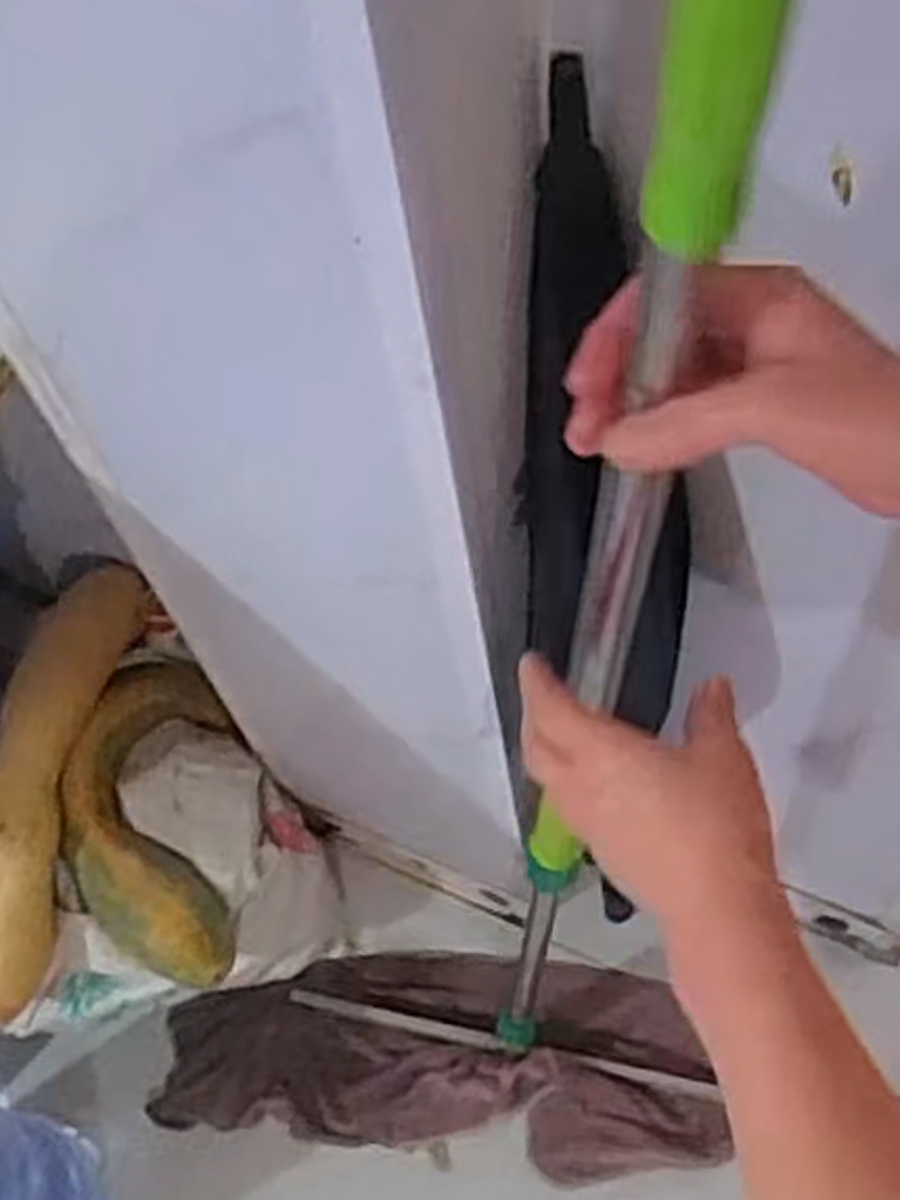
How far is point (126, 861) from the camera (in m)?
1.272
